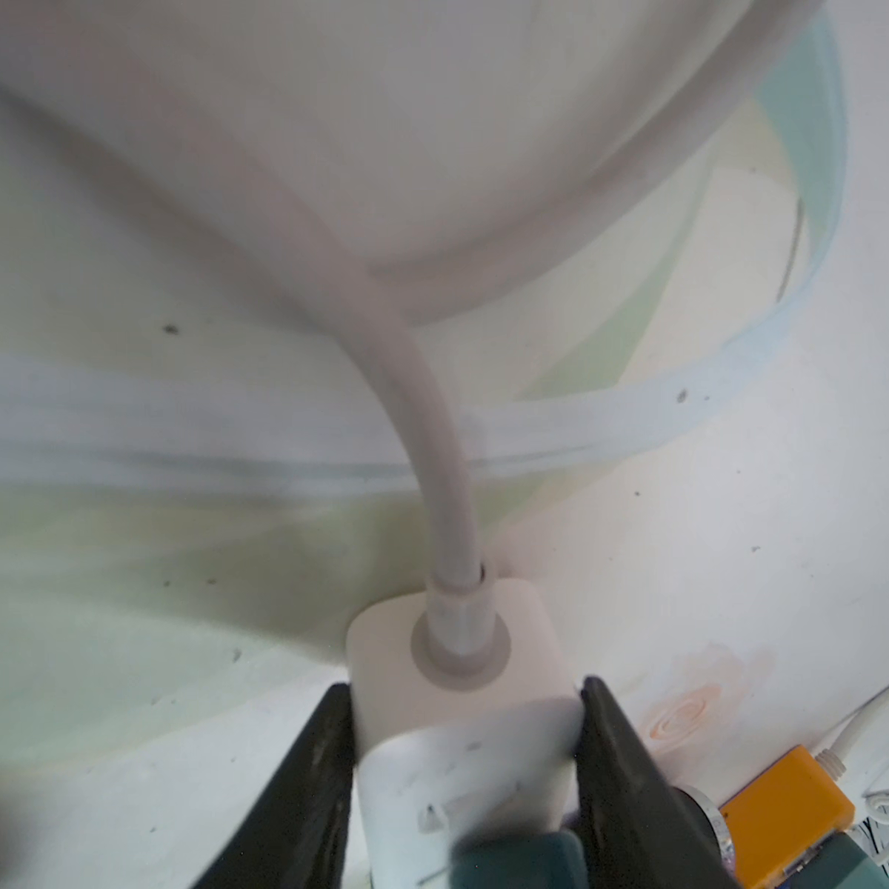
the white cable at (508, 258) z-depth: 0.074 metres
